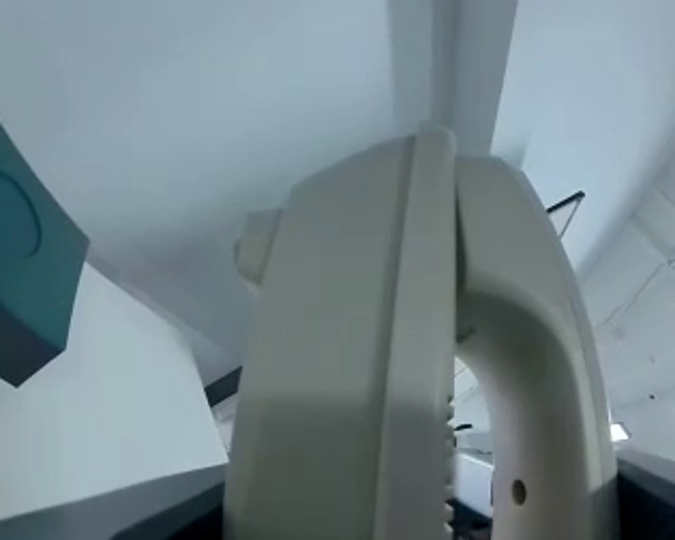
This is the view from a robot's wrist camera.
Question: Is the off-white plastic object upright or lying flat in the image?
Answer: It appears upright in the image, with its rounded end at the top.

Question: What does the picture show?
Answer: A close-up of an off-white plastic object with a curved, handle-like part, with pale surfaces behind it and a teal block-like part at the left edge.

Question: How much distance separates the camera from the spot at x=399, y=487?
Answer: about 52 mm

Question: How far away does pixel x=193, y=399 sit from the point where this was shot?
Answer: about 504 mm

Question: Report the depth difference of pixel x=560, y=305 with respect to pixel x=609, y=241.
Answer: about -1722 mm

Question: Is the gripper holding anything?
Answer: It seems to have a large off-white plastic object with a loop-shaped handle right in front of it, but whether it is gripping it isn't clear.

